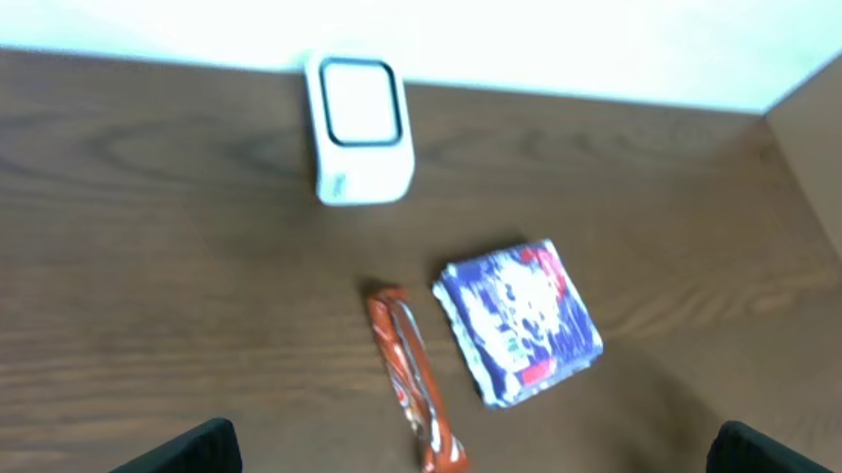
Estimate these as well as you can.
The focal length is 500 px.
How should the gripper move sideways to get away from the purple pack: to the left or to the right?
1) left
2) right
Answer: 1
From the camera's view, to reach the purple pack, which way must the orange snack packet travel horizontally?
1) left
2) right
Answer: 2
